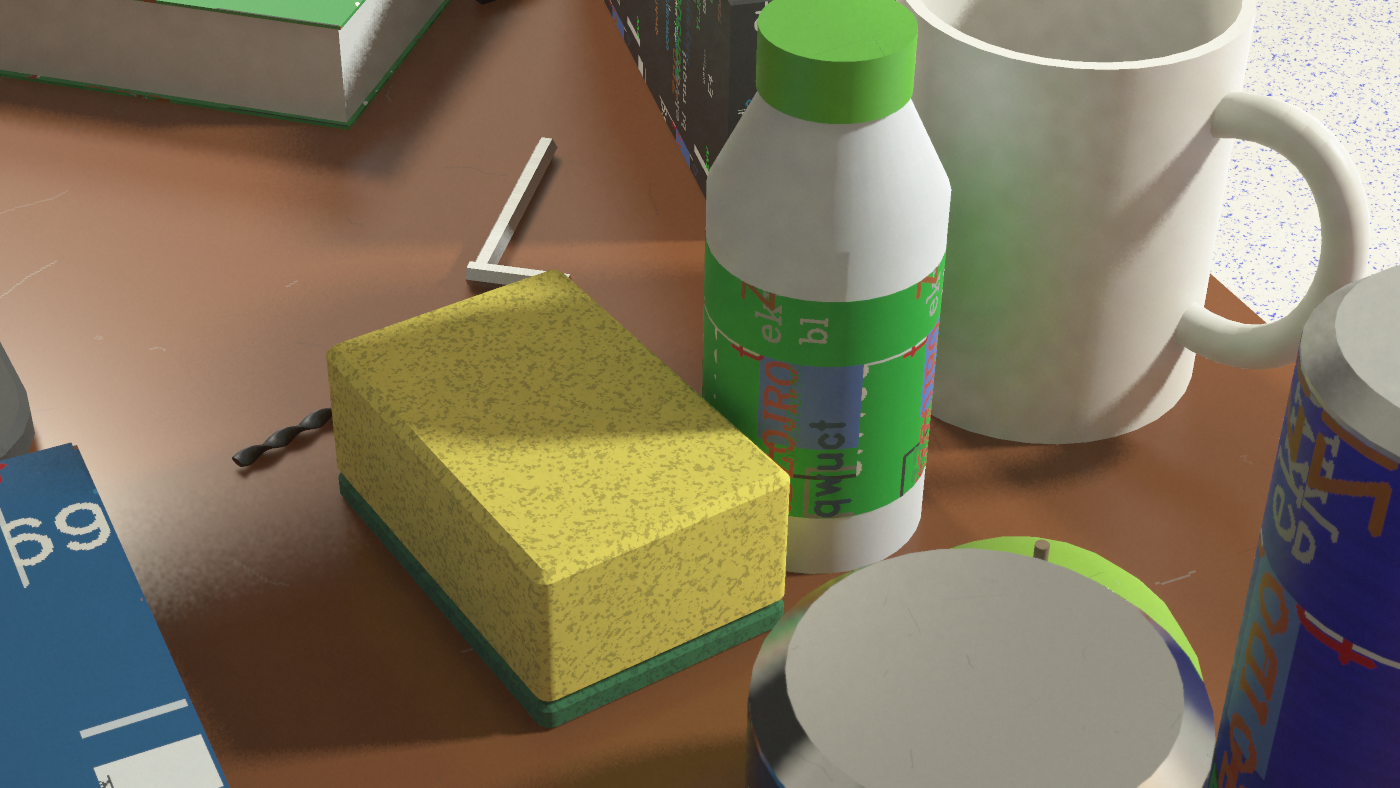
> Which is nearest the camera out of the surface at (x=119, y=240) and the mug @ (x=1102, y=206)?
The mug @ (x=1102, y=206) is closer to the camera.
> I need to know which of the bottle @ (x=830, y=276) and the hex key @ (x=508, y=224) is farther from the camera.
The hex key is farther.
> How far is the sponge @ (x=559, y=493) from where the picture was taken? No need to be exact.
It's 43cm away.
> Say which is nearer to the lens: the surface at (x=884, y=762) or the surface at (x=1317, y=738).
I'd say the surface at (x=884, y=762).
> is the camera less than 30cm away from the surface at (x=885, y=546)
No
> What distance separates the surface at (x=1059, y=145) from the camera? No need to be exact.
Maybe 47cm.
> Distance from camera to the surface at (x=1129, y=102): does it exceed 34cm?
Yes
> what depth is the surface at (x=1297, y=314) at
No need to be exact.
Around 49cm.
